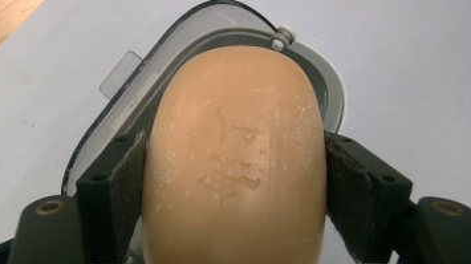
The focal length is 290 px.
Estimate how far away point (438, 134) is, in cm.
17.1
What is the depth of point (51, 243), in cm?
6.0
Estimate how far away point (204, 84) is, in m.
0.09
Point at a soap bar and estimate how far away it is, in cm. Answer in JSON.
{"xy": [234, 187], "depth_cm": 7.8}
